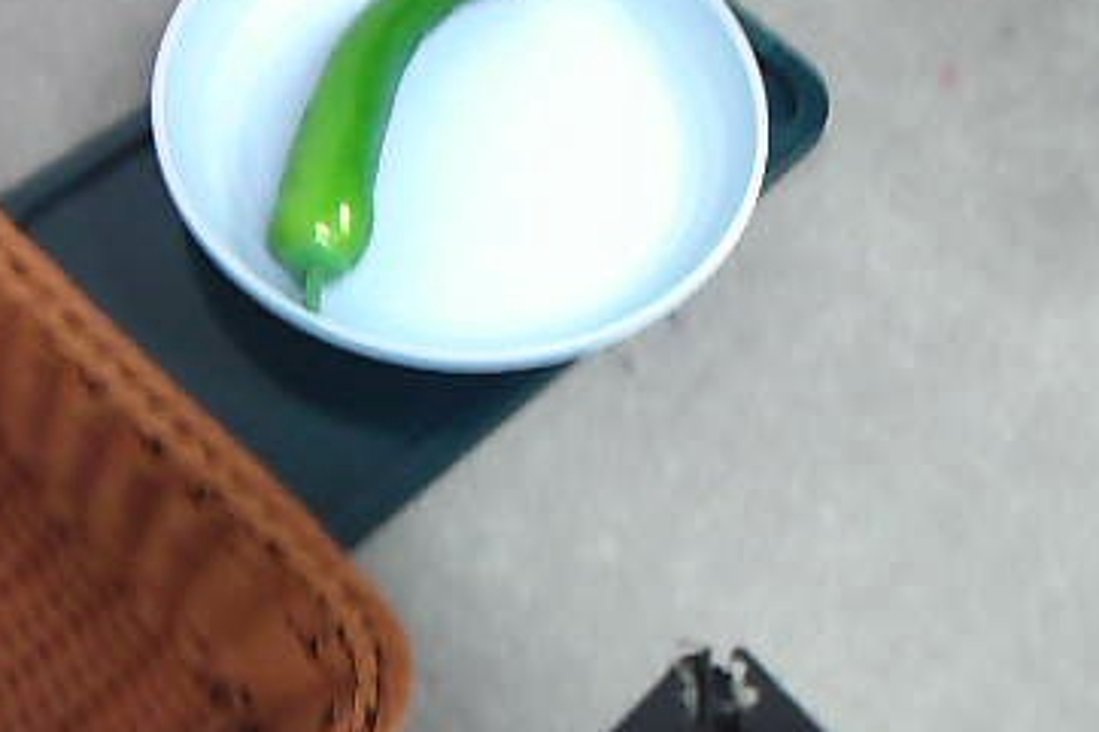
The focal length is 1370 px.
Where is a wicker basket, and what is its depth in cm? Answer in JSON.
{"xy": [59, 675], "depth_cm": 37.4}
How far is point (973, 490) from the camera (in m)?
0.457
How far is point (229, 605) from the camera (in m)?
0.367
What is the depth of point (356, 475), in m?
0.424
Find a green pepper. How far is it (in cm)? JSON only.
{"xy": [320, 220], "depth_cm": 42.9}
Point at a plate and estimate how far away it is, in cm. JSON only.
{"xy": [578, 141], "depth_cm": 49.4}
